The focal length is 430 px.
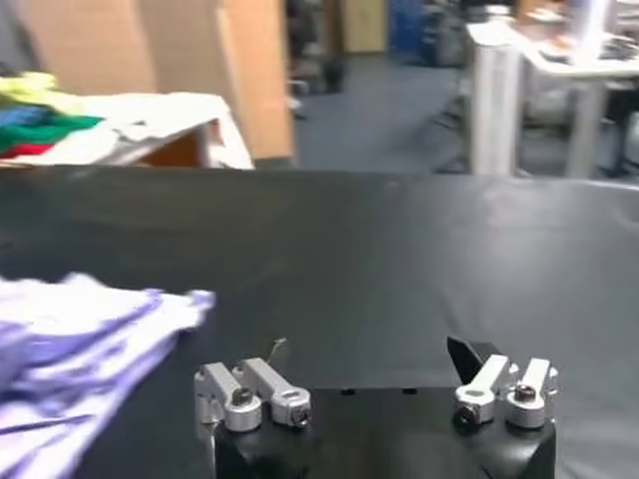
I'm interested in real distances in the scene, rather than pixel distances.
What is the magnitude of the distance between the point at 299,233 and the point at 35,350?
10.63 inches

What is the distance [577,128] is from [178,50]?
1950mm

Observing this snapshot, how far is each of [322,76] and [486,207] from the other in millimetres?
5044

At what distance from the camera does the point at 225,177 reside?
2.228 ft

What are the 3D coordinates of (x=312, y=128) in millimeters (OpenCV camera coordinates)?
(-52, -1000, 3886)

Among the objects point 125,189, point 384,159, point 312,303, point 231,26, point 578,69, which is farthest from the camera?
point 384,159

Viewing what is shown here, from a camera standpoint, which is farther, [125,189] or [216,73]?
[216,73]

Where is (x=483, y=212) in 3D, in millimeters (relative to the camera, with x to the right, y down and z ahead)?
(193, -31, 491)

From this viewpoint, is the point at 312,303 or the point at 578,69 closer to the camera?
the point at 312,303

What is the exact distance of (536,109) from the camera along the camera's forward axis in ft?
10.447

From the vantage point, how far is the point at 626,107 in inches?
77.33

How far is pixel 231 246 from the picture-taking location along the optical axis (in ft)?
1.612

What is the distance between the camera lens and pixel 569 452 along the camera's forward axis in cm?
23.5

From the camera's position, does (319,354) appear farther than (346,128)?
No

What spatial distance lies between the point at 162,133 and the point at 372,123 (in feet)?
9.729

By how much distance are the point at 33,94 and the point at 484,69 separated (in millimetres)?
1084

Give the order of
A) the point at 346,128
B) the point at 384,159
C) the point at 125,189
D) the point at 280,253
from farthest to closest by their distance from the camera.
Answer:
1. the point at 346,128
2. the point at 384,159
3. the point at 125,189
4. the point at 280,253

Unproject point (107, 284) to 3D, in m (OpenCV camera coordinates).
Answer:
(-0.217, 0.046, 0.453)

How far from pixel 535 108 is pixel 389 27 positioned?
381.6 cm

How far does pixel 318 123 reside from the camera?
399.5cm

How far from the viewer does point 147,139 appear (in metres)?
1.071

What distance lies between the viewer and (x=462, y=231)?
1.518 feet

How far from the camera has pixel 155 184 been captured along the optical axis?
690 mm
